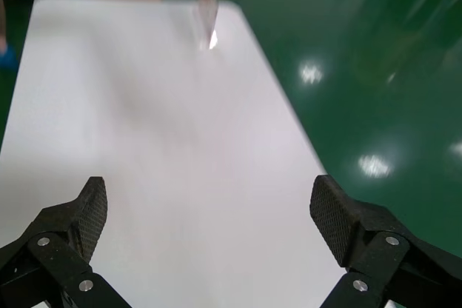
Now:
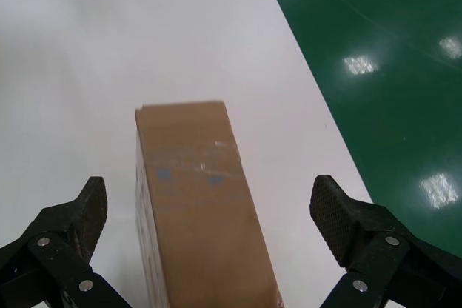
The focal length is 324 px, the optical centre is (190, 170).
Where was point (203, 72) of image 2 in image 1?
[248, 217]
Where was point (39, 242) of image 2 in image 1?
on the gripper
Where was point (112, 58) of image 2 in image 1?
[167, 201]
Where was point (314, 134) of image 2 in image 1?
hidden
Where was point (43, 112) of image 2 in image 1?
[103, 251]
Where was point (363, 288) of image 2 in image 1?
on the gripper
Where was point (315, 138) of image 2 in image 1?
hidden
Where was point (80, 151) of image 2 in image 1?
[134, 293]
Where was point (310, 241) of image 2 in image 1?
out of view
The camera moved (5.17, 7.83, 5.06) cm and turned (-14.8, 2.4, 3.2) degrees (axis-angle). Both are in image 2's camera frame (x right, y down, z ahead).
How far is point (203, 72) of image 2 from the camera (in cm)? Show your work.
Match in image 1: (248, 217)
Lens distortion: small
Without the rotation = (248, 217) rotated by (14.8, -2.4, -3.2) degrees = (234, 130)
Disparity in y = 130 - 72 = 58 px
Pixels from centre = 130 - 170 = -40 px
Depth = (focal length × move down - pixels from centre × move ahead) / disparity = (324 × 7.83 - (-40) × 5.06) / 58 = (2536.92 - (-202.4)) / 58 = 2739.32 / 58 = 47.2 cm
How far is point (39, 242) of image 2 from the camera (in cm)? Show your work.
Match in image 1: it moves with the camera, so can't triangulate
Depth by eye ≈ 9.9 cm
